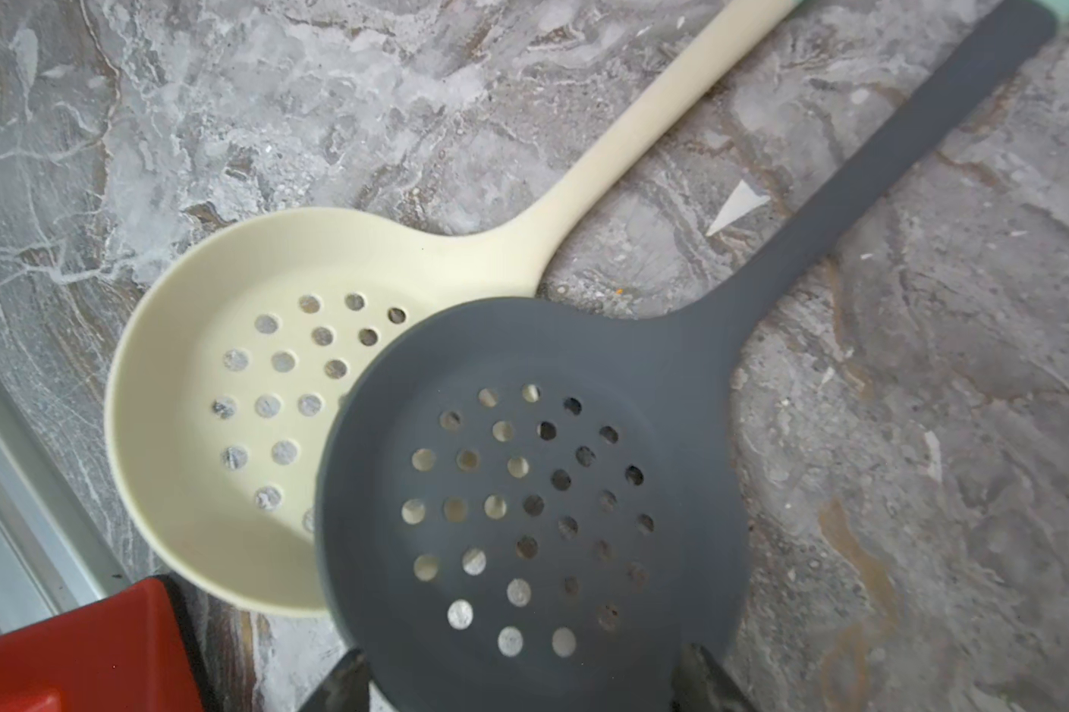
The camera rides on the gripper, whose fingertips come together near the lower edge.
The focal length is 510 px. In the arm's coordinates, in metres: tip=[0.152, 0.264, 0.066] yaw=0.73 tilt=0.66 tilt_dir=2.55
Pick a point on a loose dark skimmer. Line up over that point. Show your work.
Loose dark skimmer: pixel (532, 522)
Going straight down, the gripper lands at: (547, 646)
Gap right in the image ≈ -0.005 m
Gap up in the image ≈ 0.025 m
Image right, in the arm's axes = (cos(yaw), sin(yaw)) = (cos(0.73), sin(0.73)) = (0.745, 0.667)
Image up, in the arm's axes = (-sin(yaw), cos(yaw)) = (-0.667, 0.745)
Move = gap right · image right + gap up · image up = -0.005 · (0.745, 0.667) + 0.025 · (-0.667, 0.745) = (-0.020, 0.015) m
New position = tip + move = (0.152, 0.264) + (-0.020, 0.015) = (0.132, 0.279) m
Distance to move = √((-0.020)² + 0.015²) = 0.025 m
Lined up already (within 0.02 m)? 0.025 ≥ 0.02, so no
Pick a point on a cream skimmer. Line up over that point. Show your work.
Cream skimmer: pixel (224, 410)
Going straight down, the gripper lands at: (547, 646)
Gap right in the image ≈ -0.088 m
Gap up in the image ≈ 0.050 m
Image right, in the arm's axes = (cos(yaw), sin(yaw)) = (cos(0.73), sin(0.73)) = (0.745, 0.667)
Image up, in the arm's axes = (-sin(yaw), cos(yaw)) = (-0.667, 0.745)
Move = gap right · image right + gap up · image up = -0.088 · (0.745, 0.667) + 0.050 · (-0.667, 0.745) = (-0.099, -0.021) m
New position = tip + move = (0.152, 0.264) + (-0.099, -0.021) = (0.053, 0.243) m
Distance to move = √((-0.099)² + (-0.021)²) = 0.101 m
Lined up already (within 0.02 m)? 0.101 ≥ 0.02, so no
